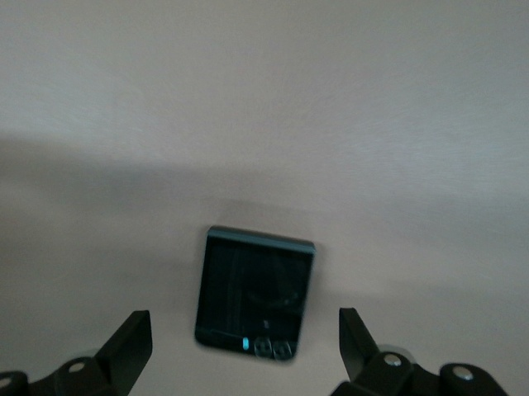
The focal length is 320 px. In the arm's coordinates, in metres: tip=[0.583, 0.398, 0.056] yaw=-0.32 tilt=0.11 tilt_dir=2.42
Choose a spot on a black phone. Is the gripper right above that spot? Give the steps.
Black phone: pixel (256, 293)
Spot straight below the gripper: (255, 288)
Error right in the picture ~ 0.000 m
Error up in the picture ~ -0.004 m
Picture right, in the arm's axes = (cos(yaw), sin(yaw)) = (cos(-0.32), sin(-0.32)) = (0.949, -0.315)
Picture up, in the arm's axes = (-sin(yaw), cos(yaw)) = (0.315, 0.949)
Move = error right * picture right + error up * picture up = 0.000 * (0.949, -0.315) + (-0.004) * (0.315, 0.949) = (-0.001, -0.004) m
New position = tip + move = (0.583, 0.398) + (-0.001, -0.004) = (0.582, 0.394) m
Distance to move = sqrt((-0.001)**2 + (-0.004)**2) = 0.004 m
Lined up (within 0.02 m)? 0.004 < 0.02, so yes
